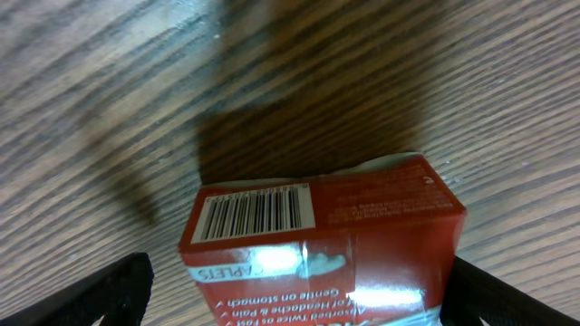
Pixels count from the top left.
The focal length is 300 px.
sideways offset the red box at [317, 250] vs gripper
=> Right 8 mm.
